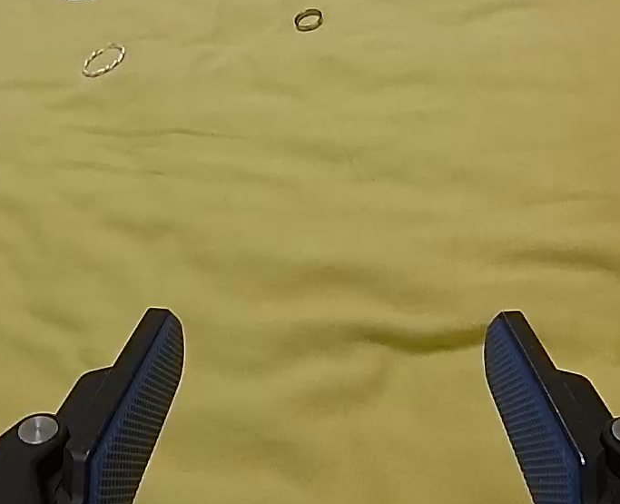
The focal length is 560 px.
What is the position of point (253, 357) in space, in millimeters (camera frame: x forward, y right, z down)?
(241, -24, 46)

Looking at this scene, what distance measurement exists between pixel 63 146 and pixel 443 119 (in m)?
0.258

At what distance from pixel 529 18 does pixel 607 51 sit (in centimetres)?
5.7

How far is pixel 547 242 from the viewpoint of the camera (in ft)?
0.765

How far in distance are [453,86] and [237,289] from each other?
0.535 feet

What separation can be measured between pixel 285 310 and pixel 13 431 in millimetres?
178

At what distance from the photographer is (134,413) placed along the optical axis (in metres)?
0.086

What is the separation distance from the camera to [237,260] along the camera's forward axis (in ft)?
0.893

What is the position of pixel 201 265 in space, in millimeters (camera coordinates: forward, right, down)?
(276, -54, 7)

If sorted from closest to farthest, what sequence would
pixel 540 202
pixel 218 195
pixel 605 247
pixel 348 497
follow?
1. pixel 348 497
2. pixel 605 247
3. pixel 540 202
4. pixel 218 195

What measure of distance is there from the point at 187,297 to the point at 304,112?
128 millimetres

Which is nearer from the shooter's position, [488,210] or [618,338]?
[618,338]

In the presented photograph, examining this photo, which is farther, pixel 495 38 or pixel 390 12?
pixel 390 12

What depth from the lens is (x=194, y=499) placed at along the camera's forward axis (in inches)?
8.20

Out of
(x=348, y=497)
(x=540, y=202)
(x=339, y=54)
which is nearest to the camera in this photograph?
(x=348, y=497)

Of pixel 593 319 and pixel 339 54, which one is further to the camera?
pixel 339 54

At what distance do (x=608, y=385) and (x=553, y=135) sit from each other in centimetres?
13.4

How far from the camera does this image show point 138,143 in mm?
343

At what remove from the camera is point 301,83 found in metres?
0.333

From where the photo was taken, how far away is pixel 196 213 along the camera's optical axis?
0.297 meters

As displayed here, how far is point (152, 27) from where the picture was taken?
1.383 ft

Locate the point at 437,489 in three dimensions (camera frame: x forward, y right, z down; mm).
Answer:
(188, 45, 88)

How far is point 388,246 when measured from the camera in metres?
0.253
